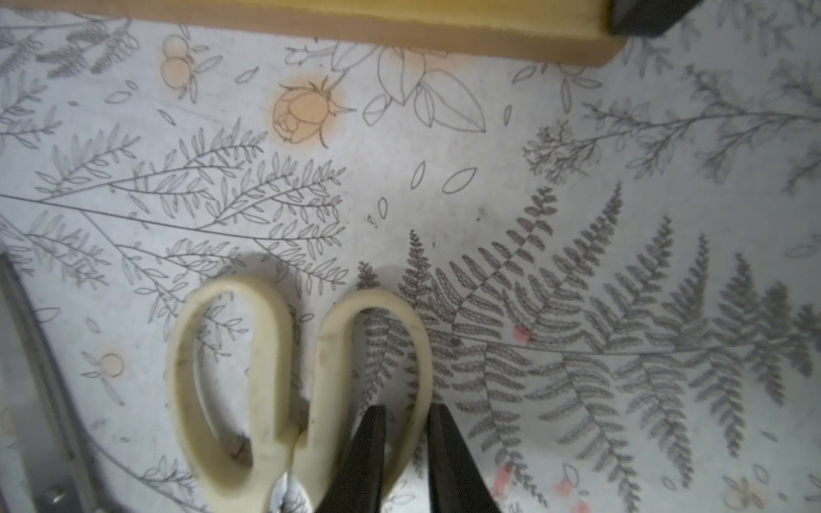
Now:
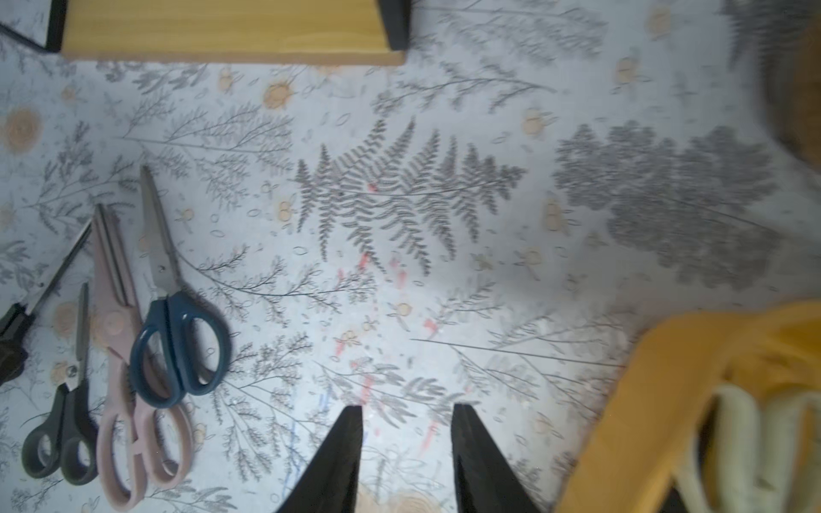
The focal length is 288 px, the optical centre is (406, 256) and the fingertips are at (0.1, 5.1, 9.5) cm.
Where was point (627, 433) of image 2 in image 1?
out of view
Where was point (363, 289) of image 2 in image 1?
out of view
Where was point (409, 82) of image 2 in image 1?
[613, 107]
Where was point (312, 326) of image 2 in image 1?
out of view
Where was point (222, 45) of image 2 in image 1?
out of view
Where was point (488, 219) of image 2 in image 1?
[765, 413]
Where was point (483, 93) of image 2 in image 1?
[777, 147]
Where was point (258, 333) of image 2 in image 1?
out of view
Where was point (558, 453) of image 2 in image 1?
out of view
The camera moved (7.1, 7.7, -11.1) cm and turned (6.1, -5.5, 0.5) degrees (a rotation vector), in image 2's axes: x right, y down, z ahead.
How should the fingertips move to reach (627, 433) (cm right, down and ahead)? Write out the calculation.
Match in image 1: out of view, so can't triangulate
Estimated depth ≈ 13.5 cm
Right of the camera ≈ 10.4 cm
Down from the camera ≈ 7.8 cm
From the fingertips = (right, down, depth) - fingertips = (10.4, 7.8, 13.5) - (0.1, 5.1, 9.5) = (10.3, 2.7, 4.0) cm
Between the fingers? no
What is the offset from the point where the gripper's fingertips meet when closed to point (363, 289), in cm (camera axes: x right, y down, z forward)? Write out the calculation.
Match in image 1: out of view, so can't triangulate
Estimated depth ≈ 19.5 cm
Right of the camera = (x - centre x) · depth / focal length = (363 - 406) · 19.5 / 288 = -2.9 cm
Down from the camera = (y - centre y) · depth / focal length = (289 - 256) · 19.5 / 288 = 2.2 cm
From the fingertips = (right, down, depth) - fingertips = (-2.9, 2.2, 19.5) - (0.1, 5.1, 9.5) = (-3.0, -2.9, 10.0) cm
Between the fingers? no
